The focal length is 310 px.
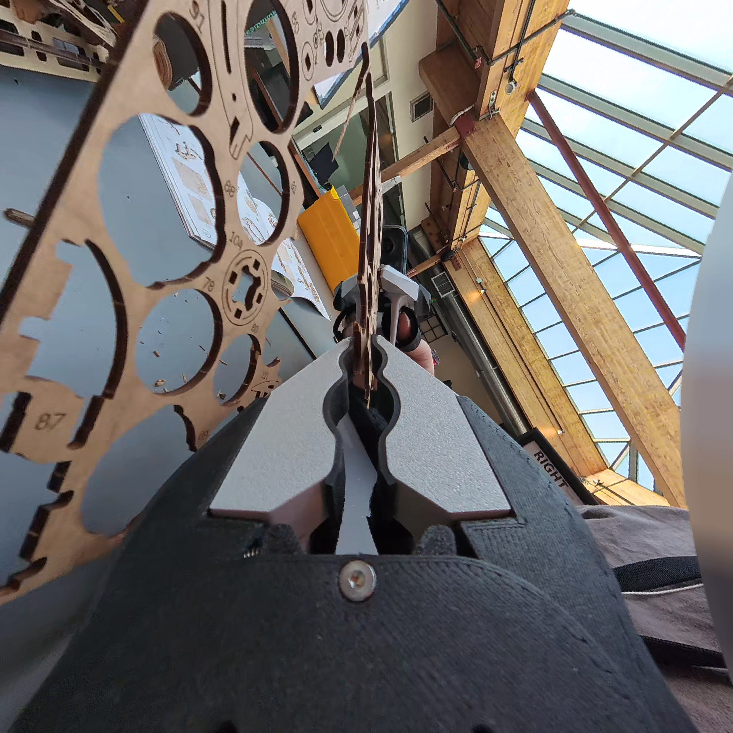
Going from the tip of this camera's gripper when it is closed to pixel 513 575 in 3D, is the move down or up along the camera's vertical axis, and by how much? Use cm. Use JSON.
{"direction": "down", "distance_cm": 5.1}

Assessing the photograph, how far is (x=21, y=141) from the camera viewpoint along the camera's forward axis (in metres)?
0.120

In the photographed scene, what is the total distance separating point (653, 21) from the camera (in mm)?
3093

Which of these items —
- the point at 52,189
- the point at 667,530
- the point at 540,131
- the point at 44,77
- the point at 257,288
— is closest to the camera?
the point at 52,189

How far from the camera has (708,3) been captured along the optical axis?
276.1cm

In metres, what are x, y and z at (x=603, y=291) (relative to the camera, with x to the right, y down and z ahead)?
(3.075, -0.980, 3.999)

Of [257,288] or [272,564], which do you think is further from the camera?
[257,288]

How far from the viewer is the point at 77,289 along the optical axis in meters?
0.112

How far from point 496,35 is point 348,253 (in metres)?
4.194

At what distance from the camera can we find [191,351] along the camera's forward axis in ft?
0.503

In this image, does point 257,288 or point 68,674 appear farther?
point 257,288

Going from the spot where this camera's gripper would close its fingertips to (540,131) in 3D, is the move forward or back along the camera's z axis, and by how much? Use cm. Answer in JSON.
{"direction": "forward", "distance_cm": 470.3}

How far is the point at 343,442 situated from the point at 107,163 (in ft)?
0.824

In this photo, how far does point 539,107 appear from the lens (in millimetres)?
4127

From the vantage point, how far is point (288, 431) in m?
0.083

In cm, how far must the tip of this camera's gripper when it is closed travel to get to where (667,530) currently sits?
32.5

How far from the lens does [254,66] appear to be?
248.8 centimetres

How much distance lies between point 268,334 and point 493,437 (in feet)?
0.687

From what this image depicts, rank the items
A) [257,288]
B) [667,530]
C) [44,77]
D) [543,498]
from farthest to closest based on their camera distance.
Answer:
[667,530] → [44,77] → [257,288] → [543,498]

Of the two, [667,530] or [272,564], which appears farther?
[667,530]

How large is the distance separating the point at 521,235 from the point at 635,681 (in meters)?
5.040

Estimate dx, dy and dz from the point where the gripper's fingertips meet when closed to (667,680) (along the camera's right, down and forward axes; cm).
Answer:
(15.7, 17.7, 0.7)

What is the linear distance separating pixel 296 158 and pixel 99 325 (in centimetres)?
252.3

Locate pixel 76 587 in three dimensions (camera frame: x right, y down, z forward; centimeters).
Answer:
(-7.1, 5.4, 7.5)

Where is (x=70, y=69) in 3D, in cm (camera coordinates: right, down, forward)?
(-14.3, -14.3, 14.8)

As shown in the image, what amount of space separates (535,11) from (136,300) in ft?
16.065

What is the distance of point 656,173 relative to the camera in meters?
4.226
